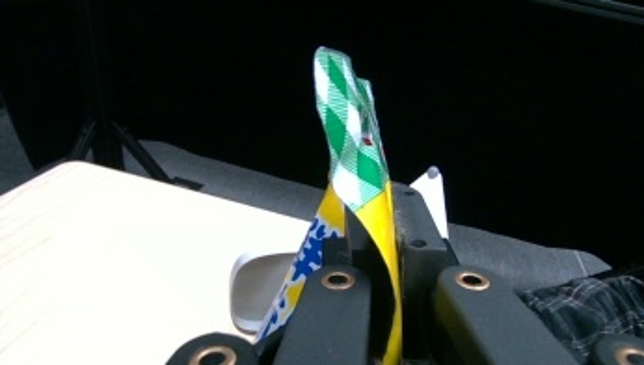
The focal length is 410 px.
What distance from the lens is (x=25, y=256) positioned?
1.604 ft

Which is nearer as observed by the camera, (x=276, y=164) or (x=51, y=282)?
(x=51, y=282)

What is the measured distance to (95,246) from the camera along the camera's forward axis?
1.692 ft

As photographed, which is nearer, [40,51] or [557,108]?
[557,108]

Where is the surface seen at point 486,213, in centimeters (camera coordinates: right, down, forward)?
(62.9, 11.7, 150.1)

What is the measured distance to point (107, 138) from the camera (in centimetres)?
157.9

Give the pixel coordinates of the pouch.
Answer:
(350,125)

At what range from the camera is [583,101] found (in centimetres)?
119.6

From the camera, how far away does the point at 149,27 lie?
1455mm

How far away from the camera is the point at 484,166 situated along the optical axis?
1.397 m

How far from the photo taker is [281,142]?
1.546m

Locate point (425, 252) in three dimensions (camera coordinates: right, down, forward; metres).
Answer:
(0.021, 0.014, 0.080)

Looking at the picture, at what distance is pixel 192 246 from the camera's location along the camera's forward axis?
0.542m

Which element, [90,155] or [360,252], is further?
[90,155]

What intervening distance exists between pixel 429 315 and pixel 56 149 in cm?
177.6

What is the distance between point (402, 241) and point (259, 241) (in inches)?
19.71

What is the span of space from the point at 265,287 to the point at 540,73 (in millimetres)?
1207
